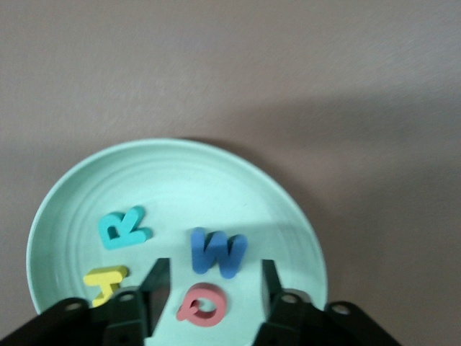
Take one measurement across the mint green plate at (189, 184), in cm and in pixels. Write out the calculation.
True size ≈ 18.5 cm
Opposite edges: (28, 243), (317, 241)
Size in the image = √((317 - 28)² + (243 - 241)²) = 289 px
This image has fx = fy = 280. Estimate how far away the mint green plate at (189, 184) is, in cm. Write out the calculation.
Distance = focal length · true size / size in the image = 280 · 18.5 / 289 = 17.9 cm
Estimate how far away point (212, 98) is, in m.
0.181
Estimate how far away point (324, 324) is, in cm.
10.6
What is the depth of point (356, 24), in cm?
16.5
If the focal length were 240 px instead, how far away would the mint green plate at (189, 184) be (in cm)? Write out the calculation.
Distance = focal length · true size / size in the image = 240 · 18.5 / 289 = 15.4 cm
